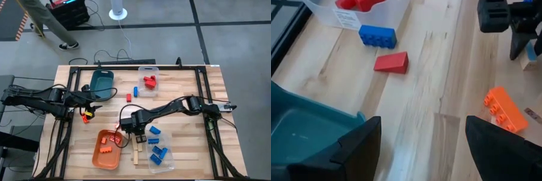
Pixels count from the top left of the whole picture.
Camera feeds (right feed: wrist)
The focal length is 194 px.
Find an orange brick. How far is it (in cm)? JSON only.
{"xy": [505, 107], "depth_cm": 25.9}
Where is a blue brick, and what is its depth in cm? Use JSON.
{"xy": [378, 36], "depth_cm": 34.6}
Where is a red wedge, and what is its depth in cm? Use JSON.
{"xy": [391, 63], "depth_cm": 33.1}
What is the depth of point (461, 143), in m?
0.275
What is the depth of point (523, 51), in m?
0.310
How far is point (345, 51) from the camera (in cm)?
37.7
